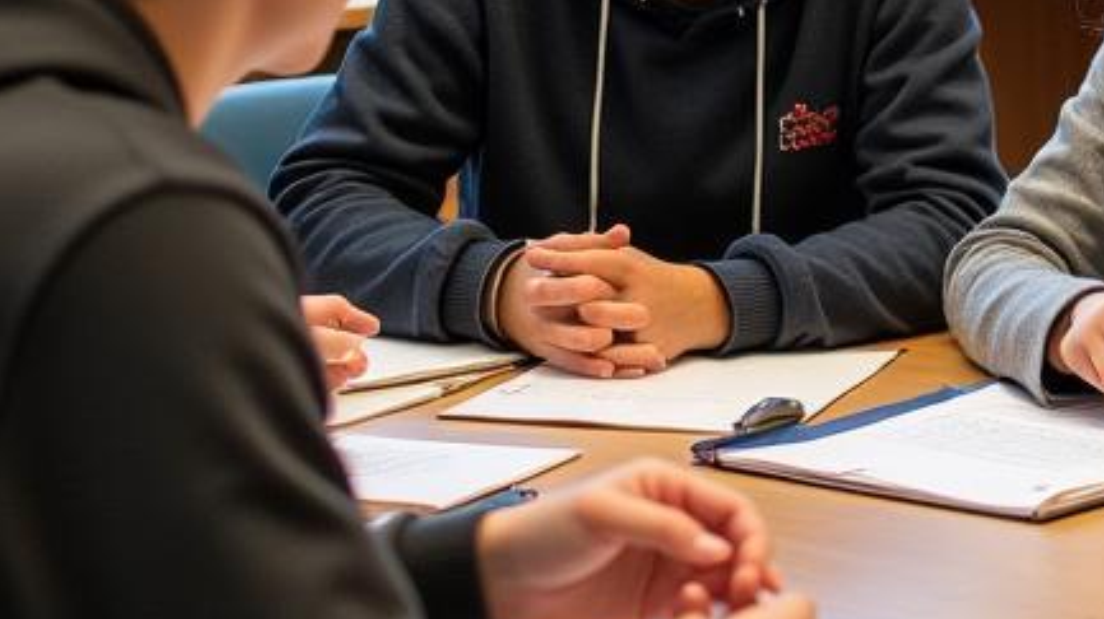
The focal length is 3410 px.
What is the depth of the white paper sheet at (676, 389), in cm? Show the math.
Edge pixels: (445, 412), (865, 384)
Actual size: about 26.9 cm
Size in the image = sqrt((865 - 445)^2 + (412 - 384)^2) = 421 px
Distance = focal length * actual size / size in the image = 3410 * 26.9 / 421 = 217.9 cm
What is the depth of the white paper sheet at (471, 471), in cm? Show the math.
Edge pixels: (333, 442), (576, 456)
Actual size: about 14.1 cm
Size in the image = sqrt((576 - 333)^2 + (456 - 442)^2) = 243 px
Distance = focal length * actual size / size in the image = 3410 * 14.1 / 243 = 197.9 cm
